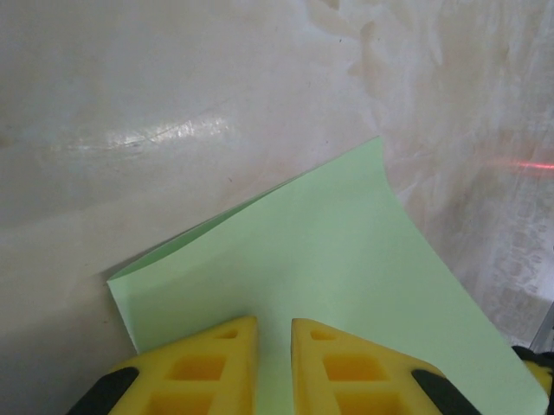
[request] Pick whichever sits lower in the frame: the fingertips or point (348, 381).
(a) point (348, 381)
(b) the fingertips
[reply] a
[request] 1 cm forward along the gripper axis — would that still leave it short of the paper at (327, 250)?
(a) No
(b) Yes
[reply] b
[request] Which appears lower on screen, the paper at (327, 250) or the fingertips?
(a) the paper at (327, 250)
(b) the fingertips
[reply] b
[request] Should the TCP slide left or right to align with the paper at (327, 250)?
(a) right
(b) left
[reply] a
